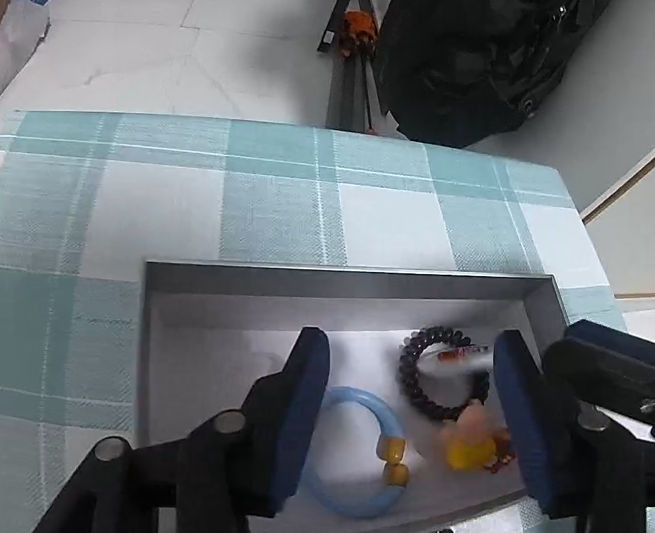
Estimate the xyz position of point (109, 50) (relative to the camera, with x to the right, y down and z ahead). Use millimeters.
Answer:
(-553, -493, 823)

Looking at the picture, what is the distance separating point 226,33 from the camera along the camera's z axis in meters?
0.960

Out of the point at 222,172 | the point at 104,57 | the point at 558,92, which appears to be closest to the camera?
the point at 222,172

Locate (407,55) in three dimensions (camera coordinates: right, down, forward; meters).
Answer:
(0.089, -0.255, 0.458)

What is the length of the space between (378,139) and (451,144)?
23.6cm

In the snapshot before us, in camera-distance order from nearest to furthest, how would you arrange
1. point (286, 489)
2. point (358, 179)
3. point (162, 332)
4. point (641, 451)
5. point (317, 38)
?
point (641, 451), point (286, 489), point (162, 332), point (358, 179), point (317, 38)

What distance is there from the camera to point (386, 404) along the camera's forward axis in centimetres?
19.1

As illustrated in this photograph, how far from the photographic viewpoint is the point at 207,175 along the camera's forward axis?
236mm

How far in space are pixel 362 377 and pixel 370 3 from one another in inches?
47.89

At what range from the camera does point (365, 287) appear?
171mm

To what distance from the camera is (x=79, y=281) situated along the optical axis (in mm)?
184

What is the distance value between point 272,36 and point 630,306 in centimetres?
115.9

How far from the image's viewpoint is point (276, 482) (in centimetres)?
7.3

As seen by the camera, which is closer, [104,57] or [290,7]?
[104,57]

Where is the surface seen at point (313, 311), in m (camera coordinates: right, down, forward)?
(-0.007, 0.020, 0.185)

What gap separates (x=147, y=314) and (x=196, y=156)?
12.6 cm

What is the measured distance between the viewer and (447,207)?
275 millimetres

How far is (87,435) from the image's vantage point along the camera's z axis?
0.153 m

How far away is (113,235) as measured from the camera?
201 millimetres

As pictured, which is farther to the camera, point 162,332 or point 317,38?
point 317,38

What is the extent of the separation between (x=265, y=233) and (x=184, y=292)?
79 millimetres

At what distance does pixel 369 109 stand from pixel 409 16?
463 millimetres
